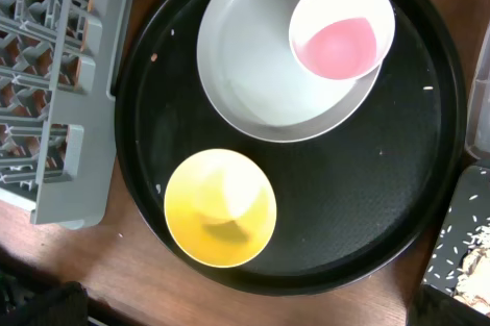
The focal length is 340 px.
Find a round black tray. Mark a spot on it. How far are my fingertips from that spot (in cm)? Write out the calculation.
Where the fingertips would meet: at (245, 301), depth ≈ 9.5 cm
Round black tray: at (361, 179), depth ≈ 34.7 cm
Forward = object depth − fingertip depth = 34.7 − 9.5 = 25.2 cm
Right of the fingertips ≈ 11.8 cm
Down from the fingertips ≈ -3.2 cm
Total distance = √(forward² + right² + down²) = √(25.2² + 11.8² + (-3.2)²) = 28.0 cm
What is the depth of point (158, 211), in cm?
41.1
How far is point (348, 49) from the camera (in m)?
0.32
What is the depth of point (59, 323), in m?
0.08
